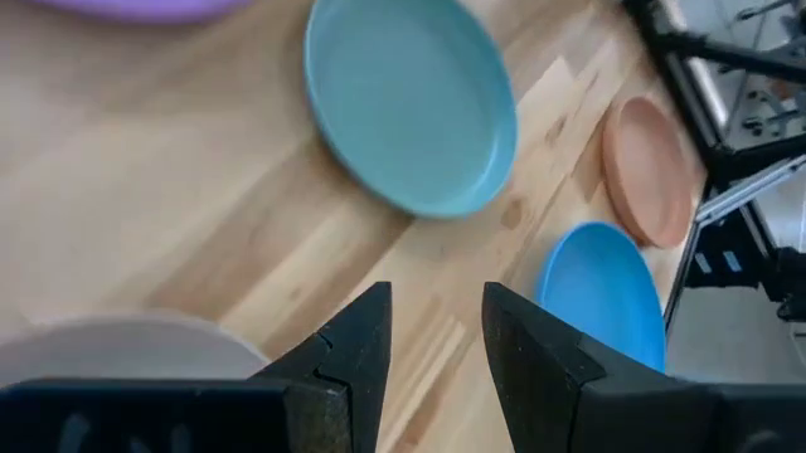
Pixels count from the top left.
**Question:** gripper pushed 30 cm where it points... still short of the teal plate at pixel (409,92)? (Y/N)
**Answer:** N

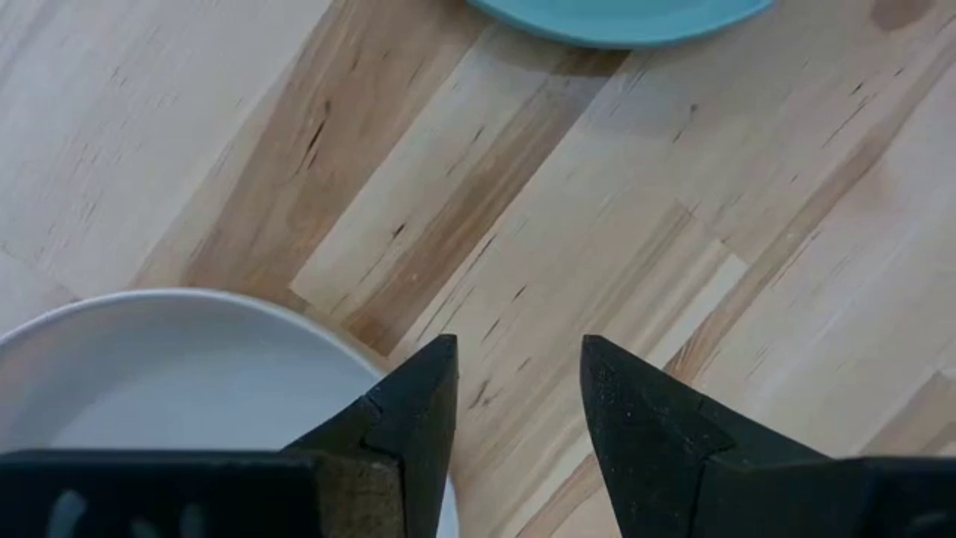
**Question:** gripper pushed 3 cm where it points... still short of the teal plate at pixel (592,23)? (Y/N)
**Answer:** Y

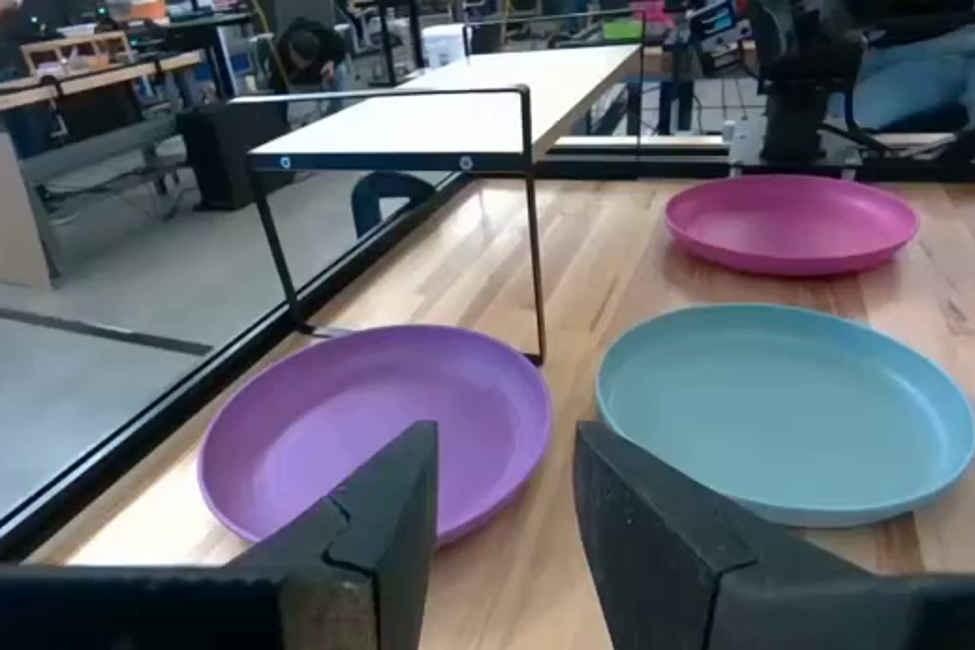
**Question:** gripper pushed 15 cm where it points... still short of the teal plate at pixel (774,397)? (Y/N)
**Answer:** Y

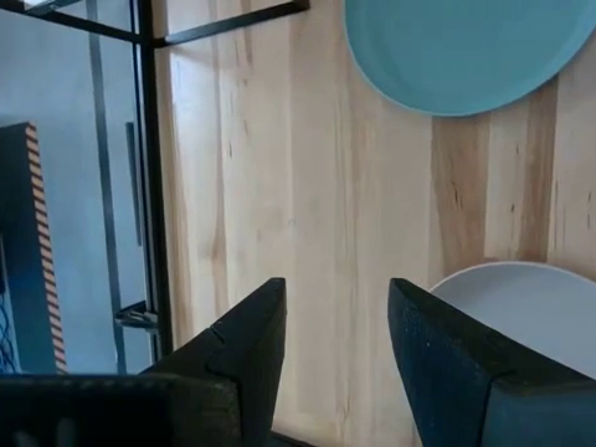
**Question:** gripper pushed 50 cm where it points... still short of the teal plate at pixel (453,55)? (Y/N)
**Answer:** N

